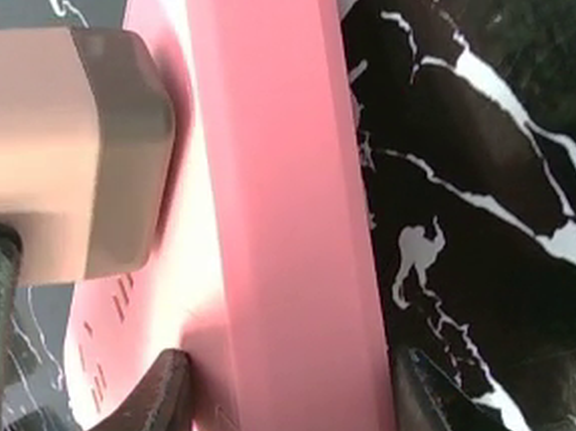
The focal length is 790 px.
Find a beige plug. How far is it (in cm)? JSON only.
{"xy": [37, 129], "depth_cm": 11.7}
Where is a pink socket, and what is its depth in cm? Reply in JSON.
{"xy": [256, 280], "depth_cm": 12.7}
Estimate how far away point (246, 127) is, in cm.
12.7
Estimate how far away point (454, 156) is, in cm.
14.6
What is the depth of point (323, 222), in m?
0.130
